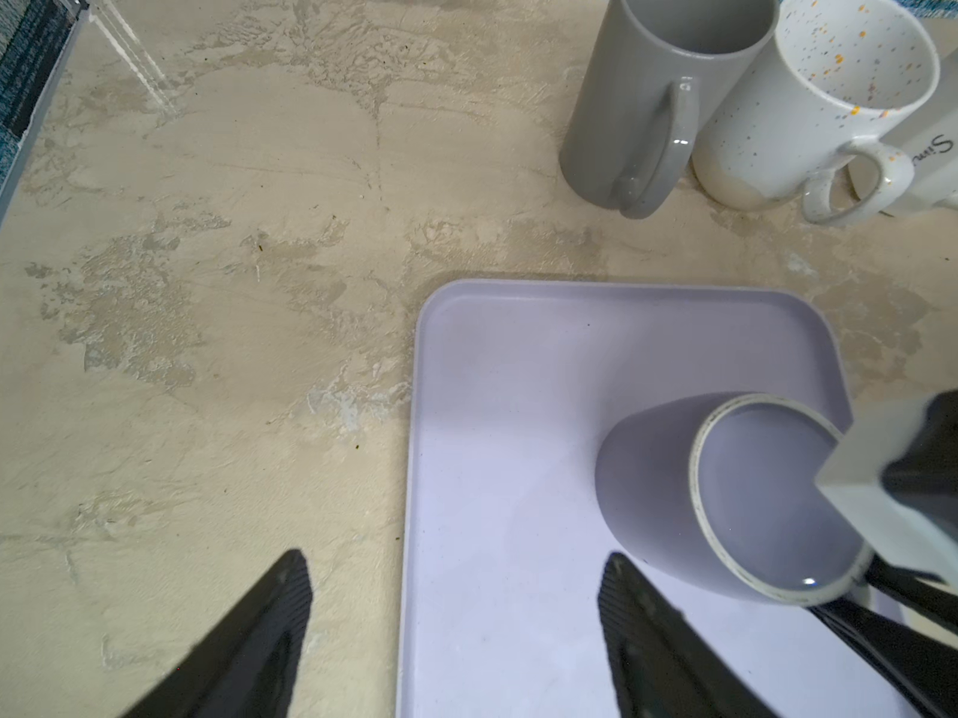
To line up with the grey ceramic mug at (675, 51), the gripper should sidestep right.
Since the grey ceramic mug at (675, 51) won't move, the speckled white mug at (846, 70) must go to the left in the image to meet it.
